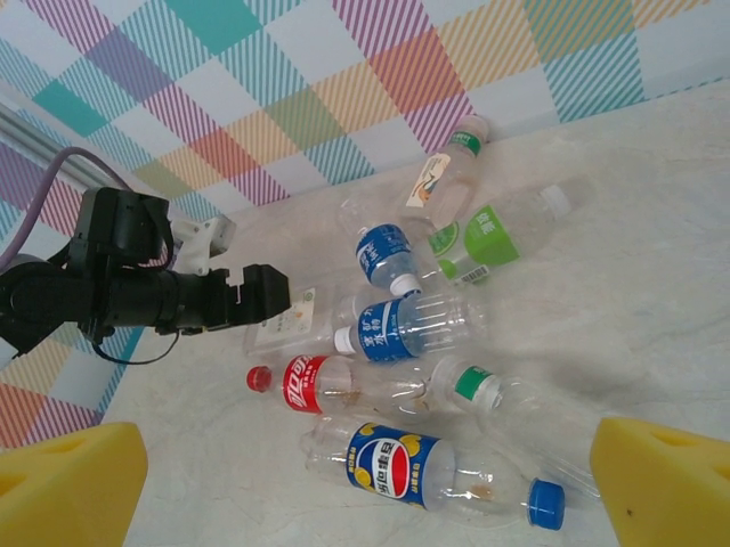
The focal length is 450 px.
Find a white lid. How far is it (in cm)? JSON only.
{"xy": [404, 284], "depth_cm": 48.7}
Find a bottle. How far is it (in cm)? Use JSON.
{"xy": [480, 489], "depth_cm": 37.5}
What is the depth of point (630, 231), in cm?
41.7
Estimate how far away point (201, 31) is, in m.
0.531
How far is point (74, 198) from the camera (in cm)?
81.7
